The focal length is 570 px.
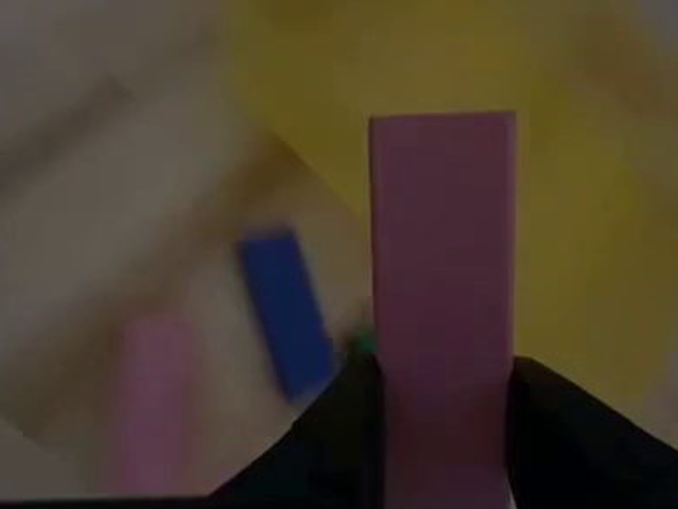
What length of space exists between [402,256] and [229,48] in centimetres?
21.9

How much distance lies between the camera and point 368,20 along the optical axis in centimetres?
31.3

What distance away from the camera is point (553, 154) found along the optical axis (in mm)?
349

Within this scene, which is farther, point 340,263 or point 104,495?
point 340,263

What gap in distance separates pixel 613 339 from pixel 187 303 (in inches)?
10.16

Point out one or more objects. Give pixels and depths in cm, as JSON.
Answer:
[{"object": "pink block", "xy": [441, 293], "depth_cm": 9.3}]

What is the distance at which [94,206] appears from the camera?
24.6cm

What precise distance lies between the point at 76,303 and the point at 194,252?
5.1 centimetres

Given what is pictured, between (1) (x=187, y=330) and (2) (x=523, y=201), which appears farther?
(2) (x=523, y=201)

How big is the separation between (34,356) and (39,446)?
3.4cm

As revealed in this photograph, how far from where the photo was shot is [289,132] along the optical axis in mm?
284

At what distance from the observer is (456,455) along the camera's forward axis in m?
0.095

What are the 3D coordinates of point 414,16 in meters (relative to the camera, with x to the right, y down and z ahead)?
(0.044, -0.134, 0.325)

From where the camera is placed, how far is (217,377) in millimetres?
252

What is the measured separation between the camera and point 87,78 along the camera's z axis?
0.254 metres

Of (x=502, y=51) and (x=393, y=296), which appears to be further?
(x=502, y=51)

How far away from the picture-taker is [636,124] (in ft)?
1.264

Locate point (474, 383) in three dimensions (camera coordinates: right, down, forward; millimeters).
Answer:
(23, 22, 93)
